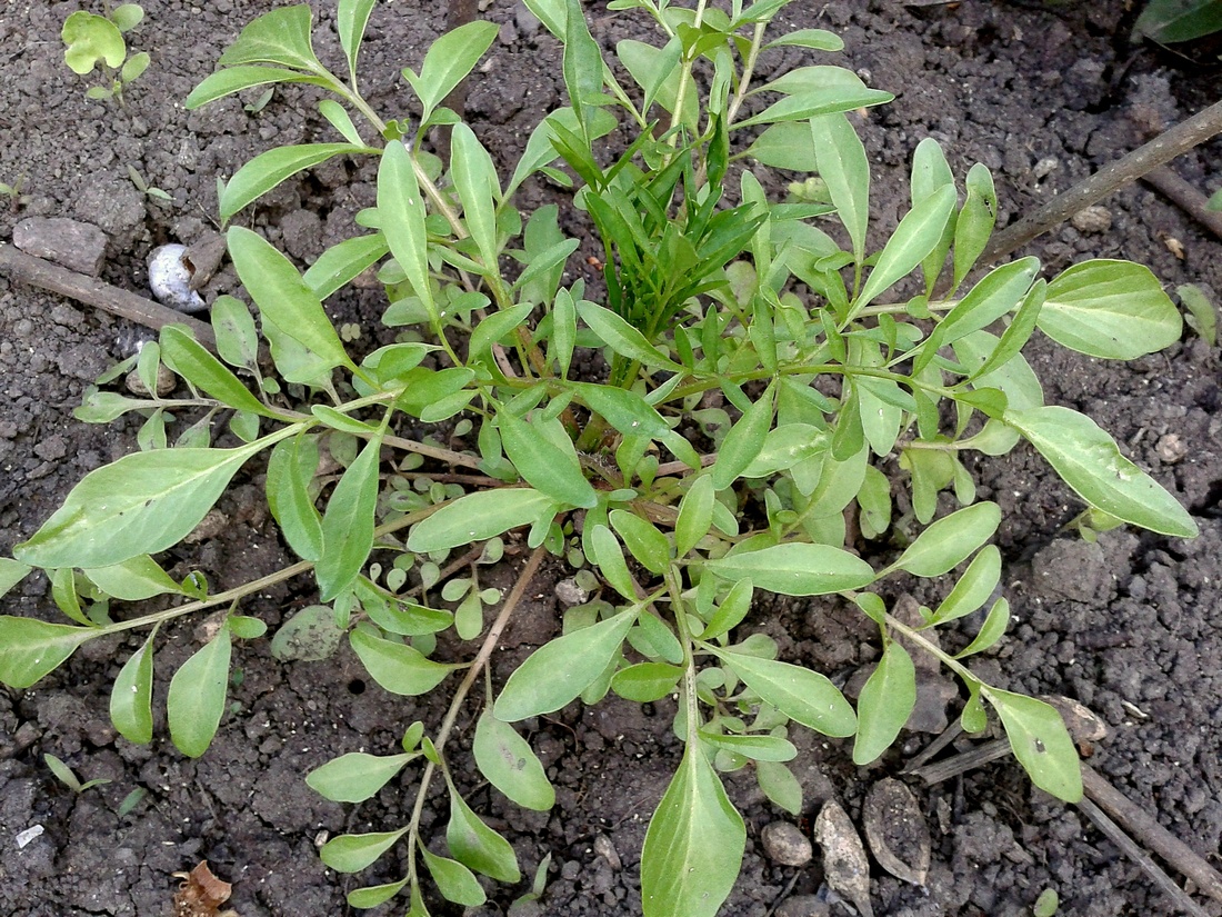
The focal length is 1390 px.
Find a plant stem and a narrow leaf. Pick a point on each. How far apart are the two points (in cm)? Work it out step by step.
Plant stem: at (463, 695), depth ≈ 37.8 cm
Narrow leaf: at (199, 696), depth ≈ 35.0 cm
Gap in the image plane ≈ 6.4 cm
Depth gap = 37.8 - 35.0 = 2.8 cm
Distance = √(gap in the image plane² + depth gap²) = √(6.4² + 2.8²) = 7.0 cm
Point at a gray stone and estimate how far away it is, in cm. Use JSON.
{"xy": [62, 242], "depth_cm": 42.4}
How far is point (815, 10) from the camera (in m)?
0.501
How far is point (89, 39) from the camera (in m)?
0.434
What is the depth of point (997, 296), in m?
0.322
